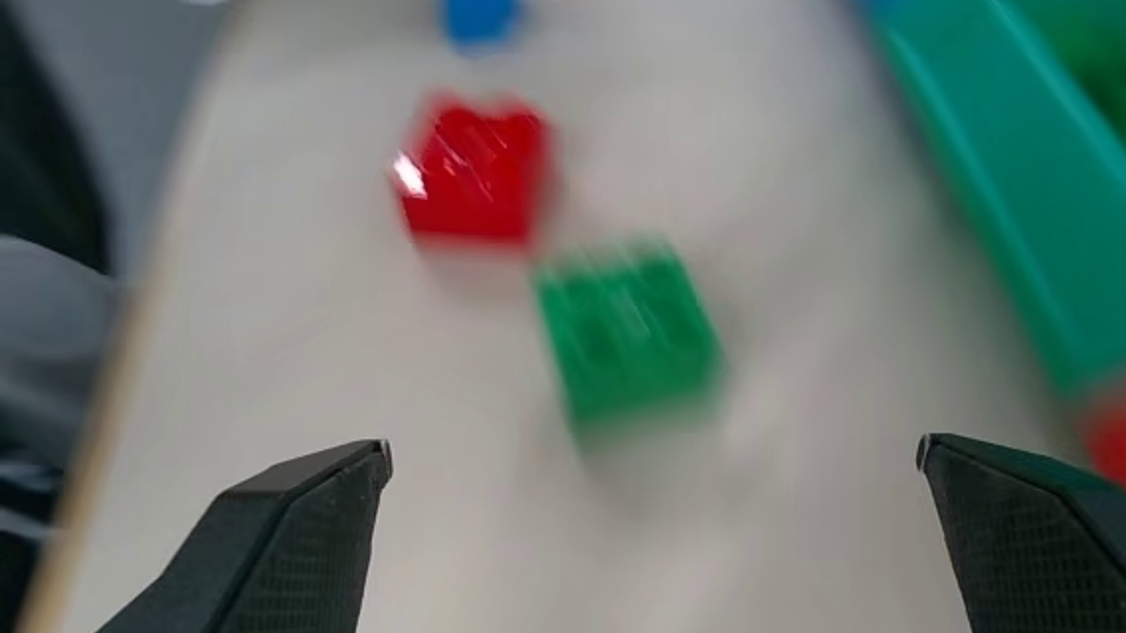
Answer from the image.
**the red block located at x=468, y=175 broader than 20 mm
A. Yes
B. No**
A.

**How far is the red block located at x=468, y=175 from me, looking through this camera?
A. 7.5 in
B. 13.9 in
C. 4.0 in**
A.

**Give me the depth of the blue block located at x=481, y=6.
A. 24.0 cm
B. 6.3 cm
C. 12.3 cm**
A.

